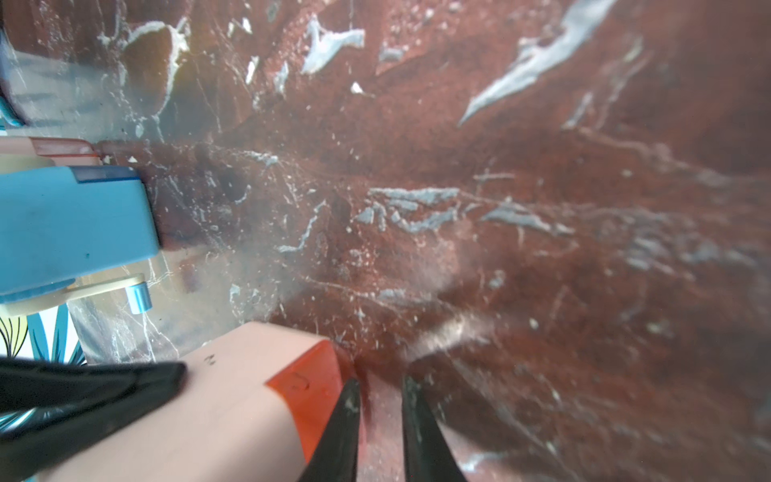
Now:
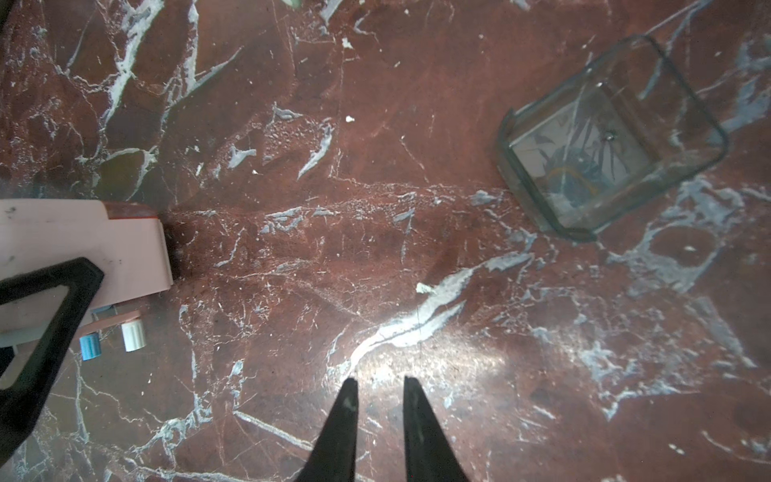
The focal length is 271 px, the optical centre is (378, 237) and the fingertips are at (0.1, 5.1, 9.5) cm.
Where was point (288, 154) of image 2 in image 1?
[447, 47]
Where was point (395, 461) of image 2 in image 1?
out of view
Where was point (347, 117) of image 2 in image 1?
out of view
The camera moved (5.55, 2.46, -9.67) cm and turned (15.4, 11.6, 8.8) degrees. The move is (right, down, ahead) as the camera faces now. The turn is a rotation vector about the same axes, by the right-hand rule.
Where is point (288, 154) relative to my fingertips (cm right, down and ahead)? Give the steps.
Same point in image 1: (447, 47)
Lens distortion: small
With the camera's turn undone = (447, 47) rotated by (-15.4, -11.6, -8.8) degrees = (365, 140)
Parallax in x = 365 - 288 = 77 px
Pixels from centre = 365 - 378 = -13 px
Depth = (focal length · move right - pixels from centre · move ahead) / parallax = (271 · 5.55 - (-13) · (-9.67)) / 77 = (1504.05 - 125.71) / 77 = 1378.34 / 77 = 17.9 cm
Right of the camera ≈ -6.0 cm
Down from the camera ≈ -5.1 cm
From the fingertips = (right, down, depth) - fingertips = (-6.0, -5.1, 17.9) - (0.1, 5.1, 9.5) = (-6.1, -10.2, 8.4) cm
Would the fingertips close on that exact spot? no
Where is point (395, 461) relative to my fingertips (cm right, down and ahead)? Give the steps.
Same point in image 1: out of view, so can't triangulate
Depth ≈ 16.2 cm
Right of the camera ≈ 1.0 cm
Down from the camera ≈ 12.5 cm
From the fingertips = (right, down, depth) - fingertips = (1.0, 12.5, 16.2) - (0.1, 5.1, 9.5) = (0.9, 7.4, 6.7) cm
Would the fingertips close on that exact spot? no
